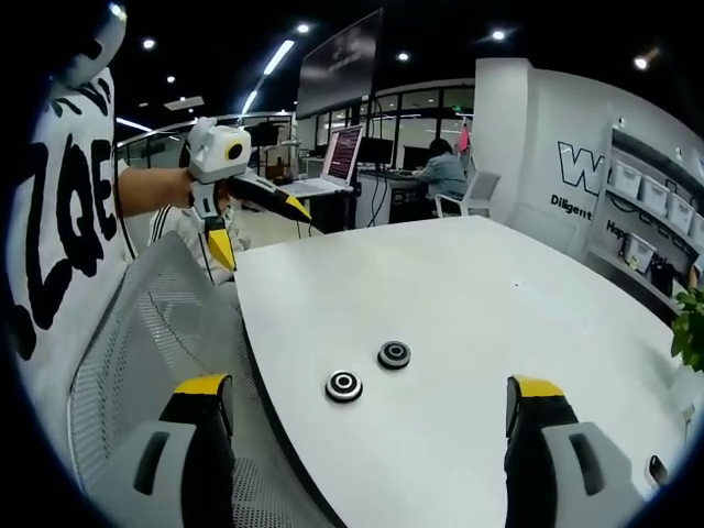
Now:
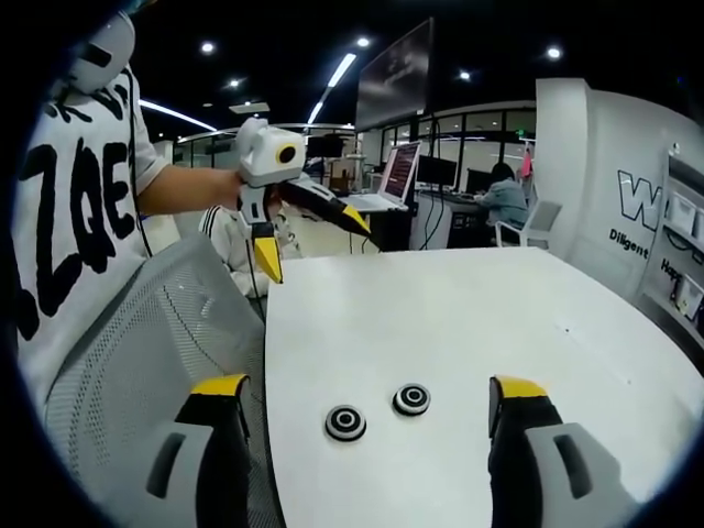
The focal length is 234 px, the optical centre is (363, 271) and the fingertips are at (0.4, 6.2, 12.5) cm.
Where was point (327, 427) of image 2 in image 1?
[327, 391]
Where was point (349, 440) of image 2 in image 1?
[349, 401]
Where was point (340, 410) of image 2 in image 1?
[337, 374]
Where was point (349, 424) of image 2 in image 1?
[347, 385]
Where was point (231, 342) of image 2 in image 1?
[210, 336]
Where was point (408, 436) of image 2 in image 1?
[398, 389]
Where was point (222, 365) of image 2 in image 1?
[204, 361]
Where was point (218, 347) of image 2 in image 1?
[198, 342]
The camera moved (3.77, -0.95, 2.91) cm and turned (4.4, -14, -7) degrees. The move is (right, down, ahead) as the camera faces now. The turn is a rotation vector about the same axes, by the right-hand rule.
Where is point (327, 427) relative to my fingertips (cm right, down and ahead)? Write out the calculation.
Match in image 1: (327, 391)
Lens distortion: noticeable, but triangulation still works here
Corrected for the turn = (327, 391) rotated by (-4.4, 14, 7) degrees = (368, 411)
Parallax in x = 368 - 327 = 41 px
Pixels from centre = 368 - 363 = 5 px
Depth = (focal length * move right - pixels from centre * move ahead) / parallax = (234 * 3.77 - 5 * 2.91) / 41 = (882.18 - 14.55) / 41 = 867.63 / 41 = 21.2 cm
Right of the camera: about -3.9 cm
Down from the camera: about 17.1 cm
From the fingertips = (right, down, depth) - fingertips = (-3.9, 17.1, 21.2) - (0.4, 6.2, 12.5) = (-4.3, 10.9, 8.7) cm
Would the fingertips close on that exact spot? no
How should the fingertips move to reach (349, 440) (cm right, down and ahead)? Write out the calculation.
Match in image 1: (349, 401)
Lens distortion: noticeable, but triangulation still works here
Corrected for the turn = (349, 401) rotated by (-4.4, 14, 7) degrees = (389, 427)
Parallax in x = 389 - 349 = 40 px
Pixels from centre = 389 - 363 = 26 px
Depth = (focal length * move right - pixels from centre * move ahead) / parallax = (234 * 3.77 - 26 * 2.91) / 40 = (882.18 - 75.66) / 40 = 806.52 / 40 = 20.2 cm
Right of the camera: about -1.4 cm
Down from the camera: about 18.2 cm
From the fingertips = (right, down, depth) - fingertips = (-1.4, 18.2, 20.2) - (0.4, 6.2, 12.5) = (-1.8, 12.0, 7.7) cm
Would the fingertips close on that exact spot? no
